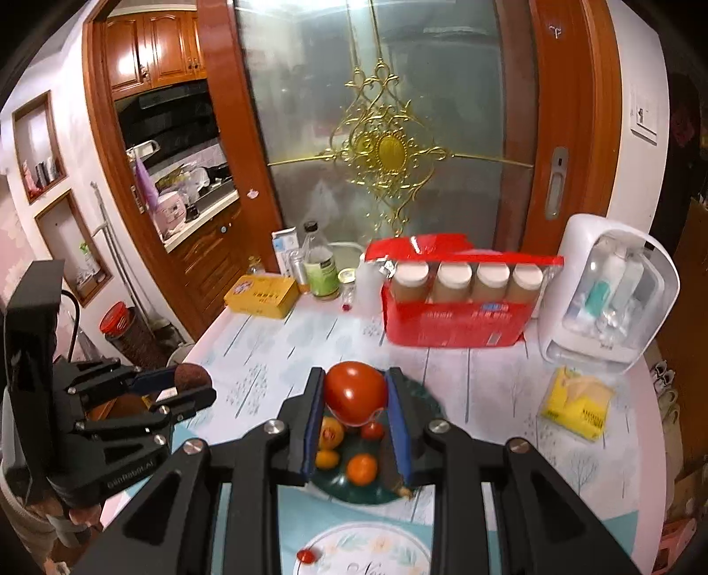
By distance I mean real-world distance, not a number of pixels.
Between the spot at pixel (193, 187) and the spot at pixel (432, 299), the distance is 60.7 in.
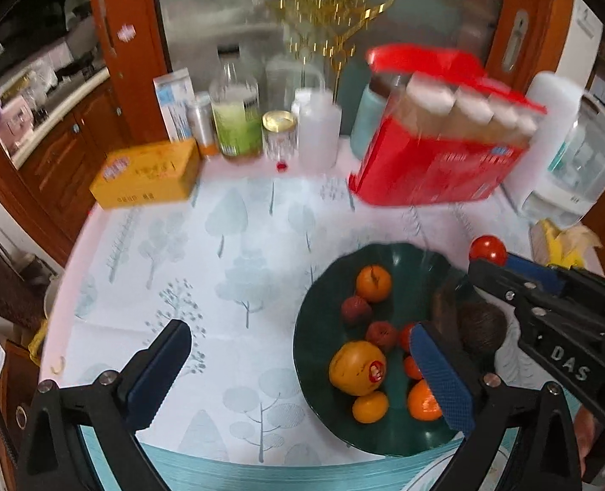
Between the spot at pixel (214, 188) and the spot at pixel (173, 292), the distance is 6.8 in.
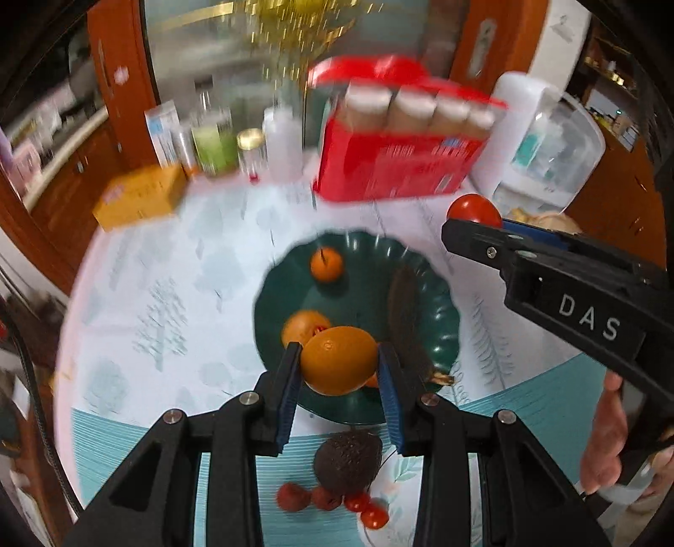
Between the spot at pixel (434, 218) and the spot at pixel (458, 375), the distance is 10.2 in.
